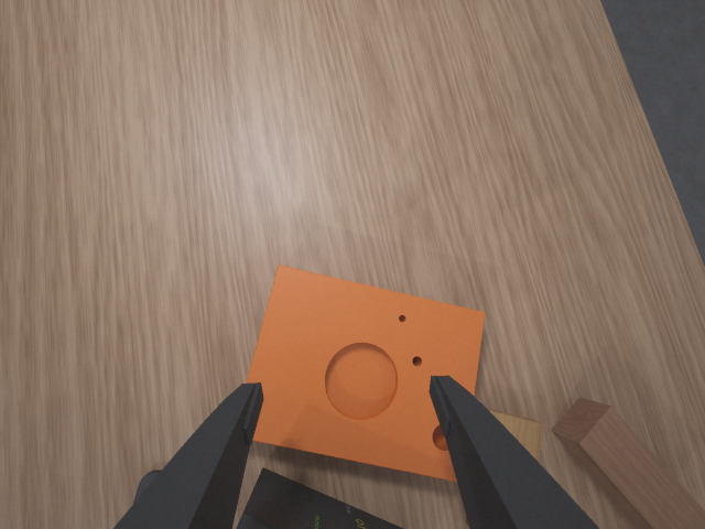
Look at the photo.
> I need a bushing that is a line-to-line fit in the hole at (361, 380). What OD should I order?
roughly 42 millimetres
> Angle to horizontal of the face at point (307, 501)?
roughly 90 degrees
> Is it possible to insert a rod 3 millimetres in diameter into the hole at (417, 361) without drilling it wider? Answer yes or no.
yes
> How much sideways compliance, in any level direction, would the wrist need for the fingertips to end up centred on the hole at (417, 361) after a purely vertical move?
roughly 45 millimetres
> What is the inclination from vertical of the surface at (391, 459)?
roughly 90 degrees
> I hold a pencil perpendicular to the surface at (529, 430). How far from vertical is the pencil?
roughly 0 degrees
